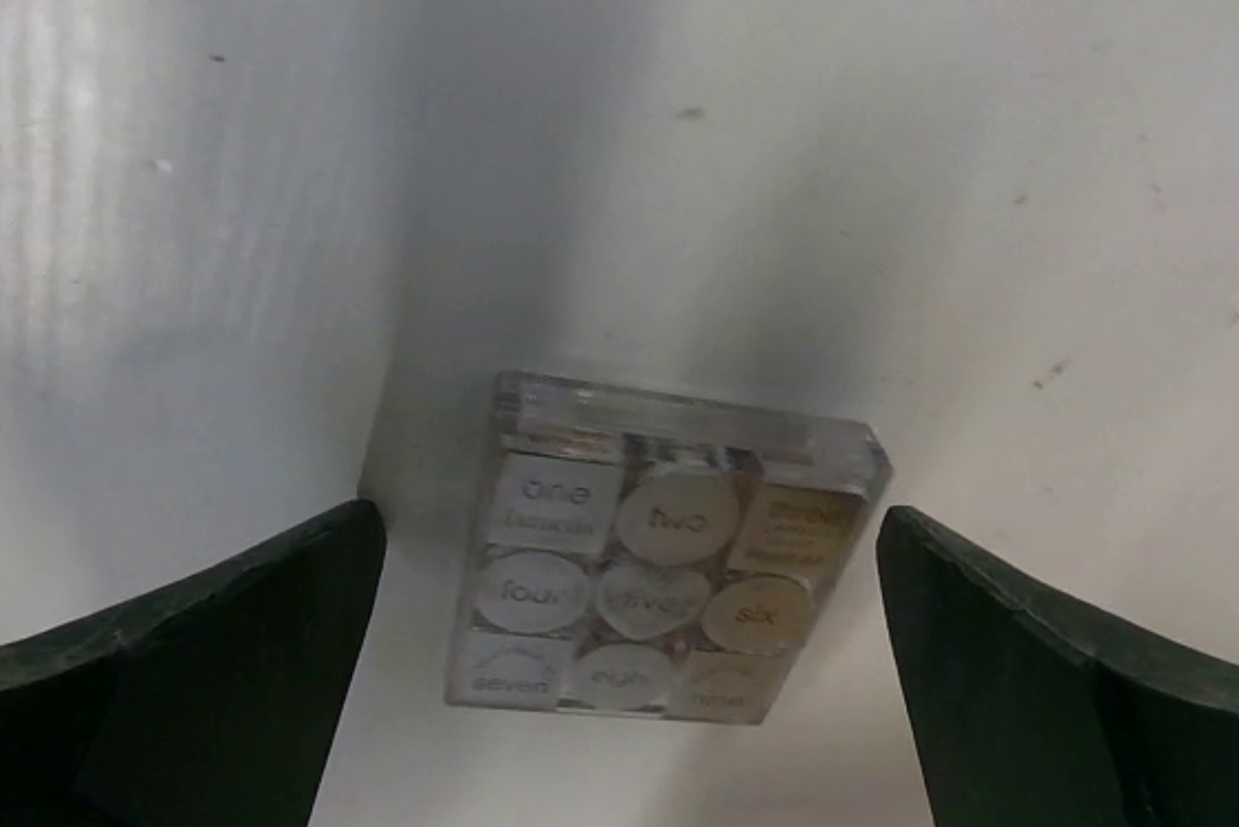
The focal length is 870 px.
Which has the larger distance to the camera, the square palette at (652, 584) or the white table at (996, 151)?
the square palette
Quick check: width of the square palette at (652, 584)?
about 6.0 cm
